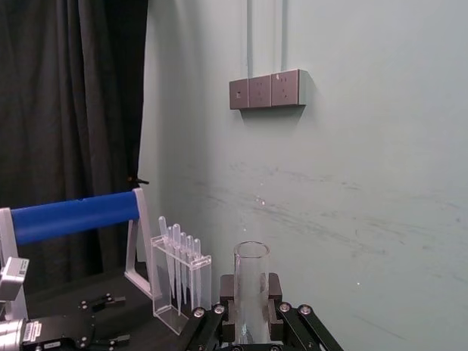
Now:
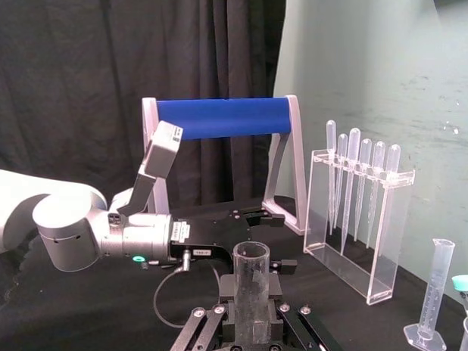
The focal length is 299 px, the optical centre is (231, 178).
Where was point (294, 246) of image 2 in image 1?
[145, 314]
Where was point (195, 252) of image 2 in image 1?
[45, 346]
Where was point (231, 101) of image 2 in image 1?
[85, 201]
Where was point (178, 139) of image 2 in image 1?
[24, 272]
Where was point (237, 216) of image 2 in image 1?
[84, 306]
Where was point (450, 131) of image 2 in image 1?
[260, 202]
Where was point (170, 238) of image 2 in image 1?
[22, 340]
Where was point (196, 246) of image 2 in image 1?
[46, 341]
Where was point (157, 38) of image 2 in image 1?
[15, 118]
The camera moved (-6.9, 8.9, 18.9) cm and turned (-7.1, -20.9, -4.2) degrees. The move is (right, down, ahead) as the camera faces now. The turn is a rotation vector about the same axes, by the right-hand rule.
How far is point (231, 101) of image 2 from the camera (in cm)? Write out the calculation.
In image 1: (85, 201)
Lens distortion: small
Corrected for the turn = (85, 201) rotated by (7.1, 20.9, 4.2) degrees = (204, 157)
Parallax in y = 157 − 101 = 56 px
Pixels from centre = 157 − 178 = -21 px
Depth = (focal length × move down − pixels from centre × move ahead) ÷ parallax = (299 × 8.9 − (-21) × 18.9) ÷ 56 = (2661.1 − (-396.9)) ÷ 56 = 3058 ÷ 56 = 54.6 cm
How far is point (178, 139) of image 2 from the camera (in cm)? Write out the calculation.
In image 1: (24, 272)
Lens distortion: small
Corrected for the turn = (24, 272) rotated by (7.1, 20.9, 4.2) degrees = (157, 212)
Parallax in y = 212 − 139 = 73 px
Pixels from centre = 212 − 178 = 34 px
Depth = (focal length × move down − pixels from centre × move ahead) ÷ parallax = (299 × 8.9 − 34 × 18.9) ÷ 73 = (2661.1 − 642.6) ÷ 73 = 2018.5 ÷ 73 = 27.7 cm
